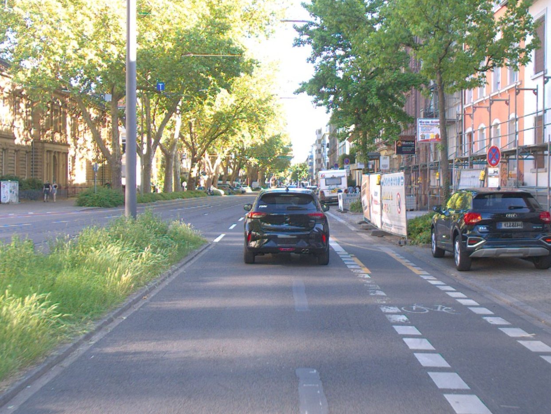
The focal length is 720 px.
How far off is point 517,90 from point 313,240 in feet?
44.3

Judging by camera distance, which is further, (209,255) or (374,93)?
(374,93)

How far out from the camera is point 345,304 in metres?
9.49

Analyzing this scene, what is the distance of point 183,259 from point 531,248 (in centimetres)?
655

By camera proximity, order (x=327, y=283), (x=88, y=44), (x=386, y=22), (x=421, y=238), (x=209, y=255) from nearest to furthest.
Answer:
(x=327, y=283), (x=209, y=255), (x=421, y=238), (x=386, y=22), (x=88, y=44)

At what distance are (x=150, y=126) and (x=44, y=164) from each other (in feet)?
35.8

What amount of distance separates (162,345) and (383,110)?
32.0 metres

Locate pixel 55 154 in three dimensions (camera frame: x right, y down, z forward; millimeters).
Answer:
(-21510, -4855, 70949)

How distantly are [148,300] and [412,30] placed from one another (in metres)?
10.6

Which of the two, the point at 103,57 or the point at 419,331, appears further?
the point at 103,57

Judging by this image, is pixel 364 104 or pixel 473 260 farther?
pixel 364 104

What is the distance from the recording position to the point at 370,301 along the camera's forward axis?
9.73m

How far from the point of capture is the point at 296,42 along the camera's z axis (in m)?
40.4

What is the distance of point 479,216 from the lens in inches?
519

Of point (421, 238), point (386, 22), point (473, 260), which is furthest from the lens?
point (386, 22)

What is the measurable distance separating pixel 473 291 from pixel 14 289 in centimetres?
662

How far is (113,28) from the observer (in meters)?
47.7

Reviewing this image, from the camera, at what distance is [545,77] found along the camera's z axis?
79.0ft

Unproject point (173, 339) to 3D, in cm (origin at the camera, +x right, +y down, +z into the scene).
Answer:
(-101, 125, 723)

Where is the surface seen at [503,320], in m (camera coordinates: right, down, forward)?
(2.72, 1.29, 8.49)

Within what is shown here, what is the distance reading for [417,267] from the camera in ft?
46.4

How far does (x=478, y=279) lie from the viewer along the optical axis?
12408 mm

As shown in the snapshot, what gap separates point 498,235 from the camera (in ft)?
42.8
